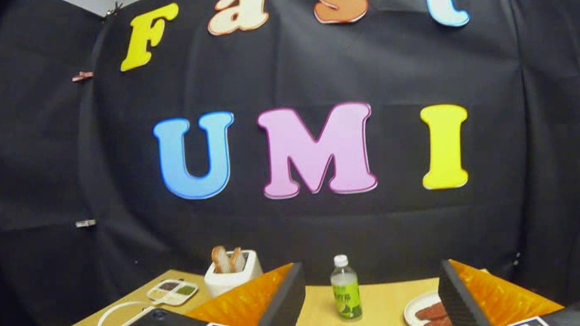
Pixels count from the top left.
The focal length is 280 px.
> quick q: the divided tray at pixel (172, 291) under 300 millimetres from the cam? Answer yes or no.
no
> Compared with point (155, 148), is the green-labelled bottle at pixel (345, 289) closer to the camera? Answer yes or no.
yes
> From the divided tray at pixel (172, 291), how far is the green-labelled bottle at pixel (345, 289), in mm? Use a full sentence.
Measured point to point, the divided tray at pixel (172, 291) and the green-labelled bottle at pixel (345, 289) are 586 millimetres apart.
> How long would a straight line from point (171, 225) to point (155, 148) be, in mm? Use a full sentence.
Measured point to point, point (171, 225) and point (155, 148) are 318 millimetres apart.
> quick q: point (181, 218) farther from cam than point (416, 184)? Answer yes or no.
yes
